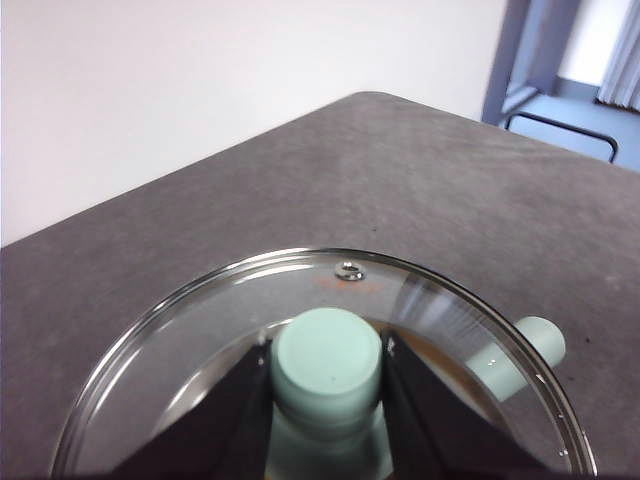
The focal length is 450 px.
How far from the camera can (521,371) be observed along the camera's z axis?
0.16m

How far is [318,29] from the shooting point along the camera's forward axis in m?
0.75

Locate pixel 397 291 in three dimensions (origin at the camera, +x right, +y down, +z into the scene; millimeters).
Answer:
(28, 21, 183)

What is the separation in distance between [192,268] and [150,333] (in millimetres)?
327

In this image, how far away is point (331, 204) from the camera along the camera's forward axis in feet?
1.94

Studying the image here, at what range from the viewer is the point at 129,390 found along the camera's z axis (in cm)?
15.5

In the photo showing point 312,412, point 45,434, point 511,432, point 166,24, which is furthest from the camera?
point 166,24

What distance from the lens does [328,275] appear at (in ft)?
0.62

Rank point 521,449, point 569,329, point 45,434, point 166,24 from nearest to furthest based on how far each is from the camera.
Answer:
1. point 521,449
2. point 45,434
3. point 569,329
4. point 166,24

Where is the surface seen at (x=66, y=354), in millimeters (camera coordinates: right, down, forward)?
(-227, 99, 396)

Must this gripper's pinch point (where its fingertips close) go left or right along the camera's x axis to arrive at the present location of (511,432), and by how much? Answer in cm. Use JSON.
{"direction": "right", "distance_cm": 5.8}

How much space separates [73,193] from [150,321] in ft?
1.49

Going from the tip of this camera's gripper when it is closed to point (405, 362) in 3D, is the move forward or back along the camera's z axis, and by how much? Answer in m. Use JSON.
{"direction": "back", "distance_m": 0.023}

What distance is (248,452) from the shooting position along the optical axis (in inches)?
3.42

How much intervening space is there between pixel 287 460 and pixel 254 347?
0.03 meters

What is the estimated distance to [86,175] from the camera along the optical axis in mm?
548

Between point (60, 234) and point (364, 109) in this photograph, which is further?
point (364, 109)

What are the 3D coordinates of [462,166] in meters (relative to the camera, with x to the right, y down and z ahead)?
(0.201, -0.110, 0.677)

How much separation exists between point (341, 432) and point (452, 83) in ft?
4.13

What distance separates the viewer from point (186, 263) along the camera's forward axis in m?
0.49

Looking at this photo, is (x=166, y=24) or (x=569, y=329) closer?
(x=569, y=329)

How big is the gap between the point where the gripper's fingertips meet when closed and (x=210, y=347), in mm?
66

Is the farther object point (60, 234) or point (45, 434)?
point (60, 234)

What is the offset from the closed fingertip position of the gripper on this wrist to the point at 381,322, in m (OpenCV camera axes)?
(0.019, 0.001, 0.045)

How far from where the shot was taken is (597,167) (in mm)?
679

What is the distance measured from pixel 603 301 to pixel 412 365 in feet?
1.46

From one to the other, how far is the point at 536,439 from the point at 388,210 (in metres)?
0.45
